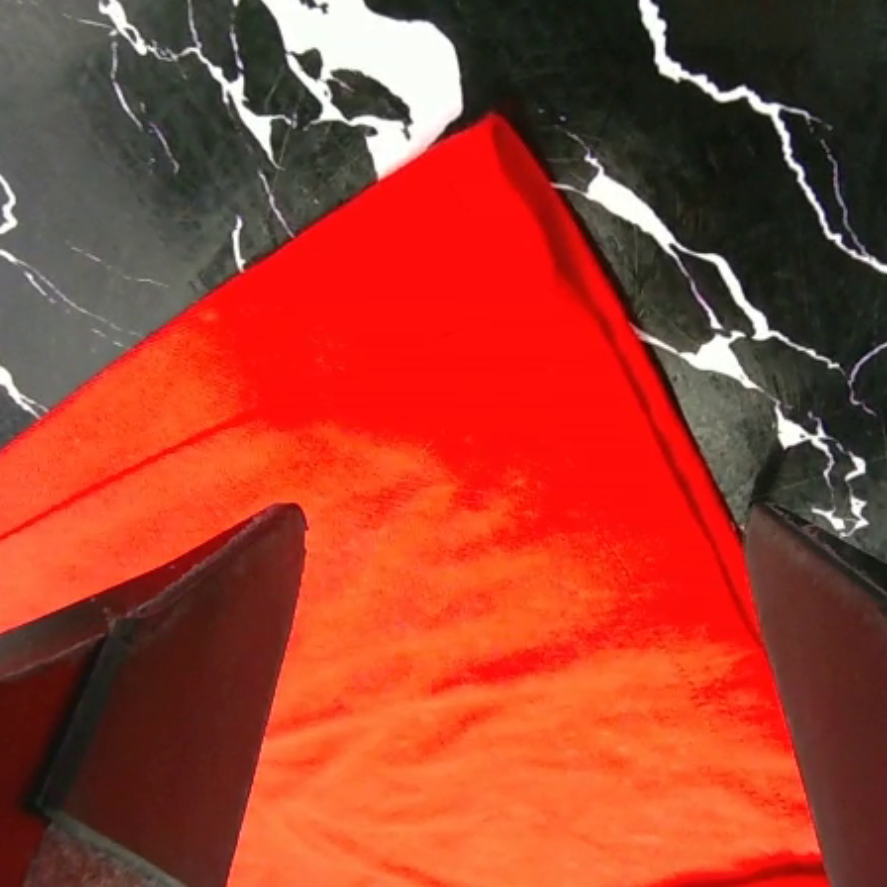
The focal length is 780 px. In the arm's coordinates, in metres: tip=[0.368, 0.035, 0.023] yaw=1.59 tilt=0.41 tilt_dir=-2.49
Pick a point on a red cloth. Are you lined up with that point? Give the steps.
Red cloth: pixel (525, 697)
Where the gripper would land: (539, 480)
Error right in the image: about -0.004 m
Error up in the image: about -0.071 m
Image right, in the arm's axes = (cos(yaw), sin(yaw)) = (cos(1.59), sin(1.59)) = (-0.019, 1.000)
Image up, in the arm's axes = (-sin(yaw), cos(yaw)) = (-1.000, -0.019)
Move = error right * image right + error up * image up = -0.004 * (-0.019, 1.000) + (-0.071) * (-1.000, -0.019) = (0.071, -0.003) m
New position = tip + move = (0.368, 0.035) + (0.071, -0.003) = (0.439, 0.032) m
Length of the move = sqrt(0.071^2 + (-0.003)^2) = 0.071 m
Lined up (within 0.02 m)? 0.071 >= 0.02, so no
